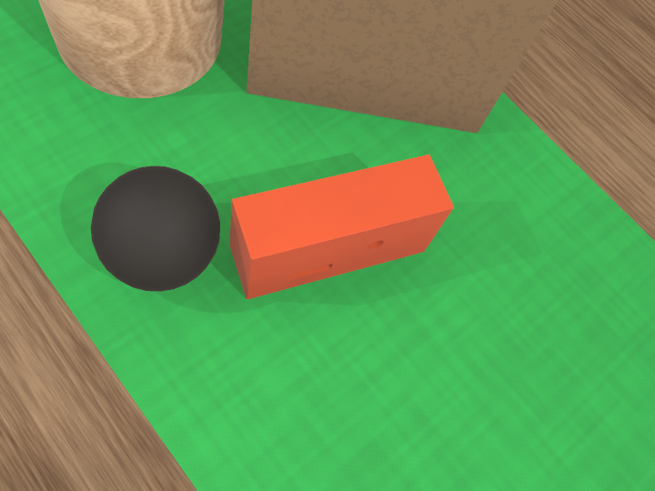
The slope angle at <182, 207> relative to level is 25°.
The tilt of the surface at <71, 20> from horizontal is 88°.
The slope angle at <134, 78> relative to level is 87°.
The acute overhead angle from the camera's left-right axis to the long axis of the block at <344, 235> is 19°.
